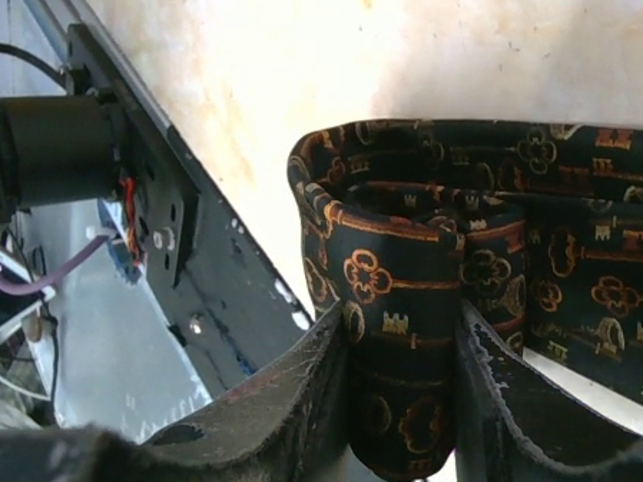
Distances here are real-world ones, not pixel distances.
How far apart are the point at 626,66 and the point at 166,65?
0.26 meters

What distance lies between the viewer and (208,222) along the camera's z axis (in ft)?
1.07

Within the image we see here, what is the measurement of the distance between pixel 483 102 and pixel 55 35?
441mm

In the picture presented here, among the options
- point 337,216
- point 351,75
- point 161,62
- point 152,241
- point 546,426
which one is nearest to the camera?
point 546,426

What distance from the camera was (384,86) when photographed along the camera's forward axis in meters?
0.19

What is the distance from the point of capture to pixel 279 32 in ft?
0.79

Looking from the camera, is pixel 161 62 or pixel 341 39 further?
pixel 161 62

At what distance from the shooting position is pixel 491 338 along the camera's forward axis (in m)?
0.11

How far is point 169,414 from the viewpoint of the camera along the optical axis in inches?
16.88

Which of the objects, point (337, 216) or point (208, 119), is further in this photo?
point (208, 119)

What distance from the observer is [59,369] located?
2.445 feet

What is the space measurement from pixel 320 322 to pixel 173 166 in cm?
23.3

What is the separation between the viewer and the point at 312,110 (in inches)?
9.04

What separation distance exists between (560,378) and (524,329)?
0.02m

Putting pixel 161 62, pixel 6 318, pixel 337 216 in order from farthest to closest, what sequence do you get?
pixel 6 318 > pixel 161 62 > pixel 337 216

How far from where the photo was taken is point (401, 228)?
11.1cm

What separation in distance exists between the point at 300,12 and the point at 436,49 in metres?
0.07

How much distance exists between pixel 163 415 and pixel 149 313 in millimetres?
72

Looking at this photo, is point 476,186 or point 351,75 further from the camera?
point 351,75

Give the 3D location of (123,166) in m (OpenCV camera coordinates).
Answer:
(-0.112, -0.043, 0.378)

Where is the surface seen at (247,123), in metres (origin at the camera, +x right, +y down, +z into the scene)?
(-0.031, -0.051, 0.275)

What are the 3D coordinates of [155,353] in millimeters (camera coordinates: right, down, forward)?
(-108, 75, 435)

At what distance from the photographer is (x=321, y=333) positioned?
0.388 feet
